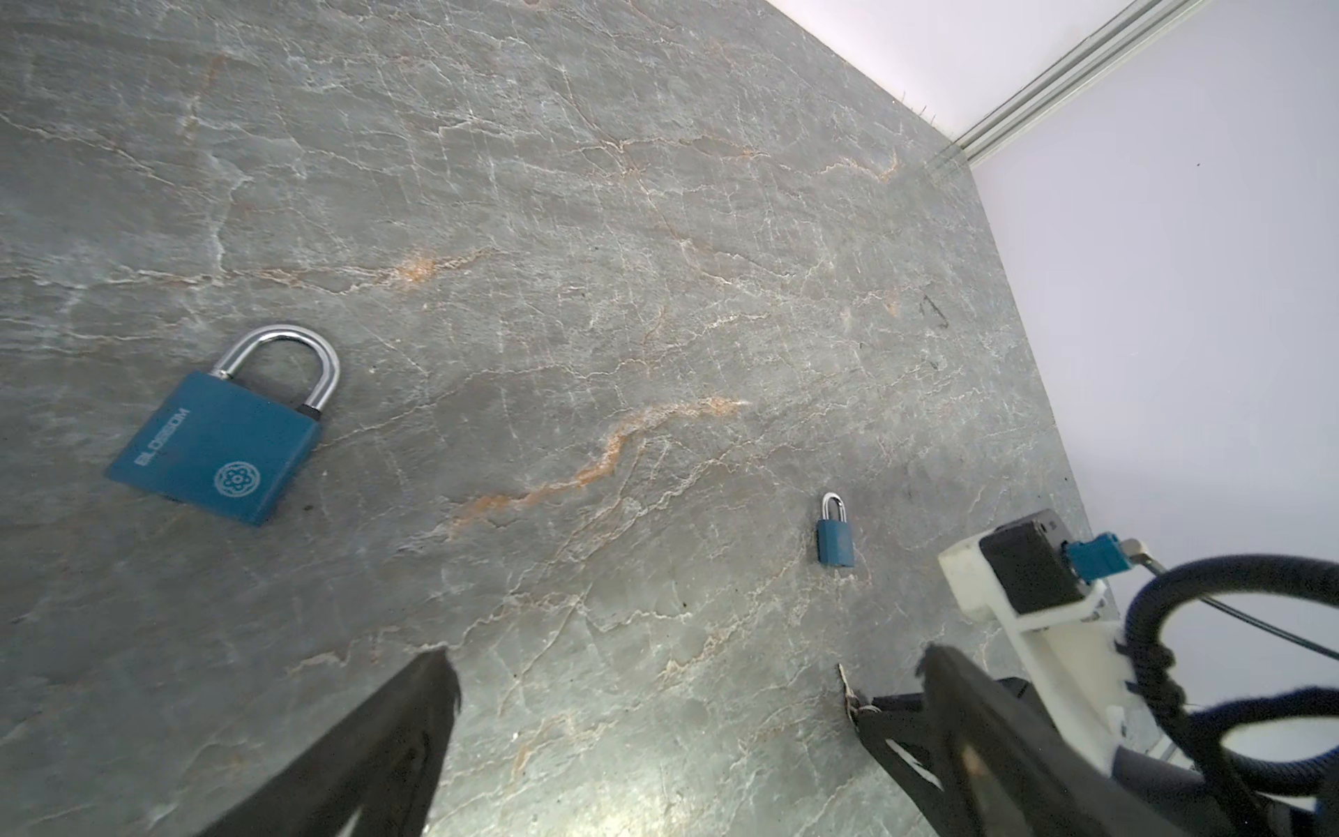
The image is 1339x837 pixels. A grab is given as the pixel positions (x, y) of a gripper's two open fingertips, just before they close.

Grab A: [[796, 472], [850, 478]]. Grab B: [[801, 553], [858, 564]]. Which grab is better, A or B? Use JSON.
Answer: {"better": "B", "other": "misses"}

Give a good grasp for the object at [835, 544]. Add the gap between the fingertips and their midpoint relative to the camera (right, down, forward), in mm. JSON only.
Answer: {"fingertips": [[789, 534], [866, 543]], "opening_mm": 70, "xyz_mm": [94, 73, 292]}

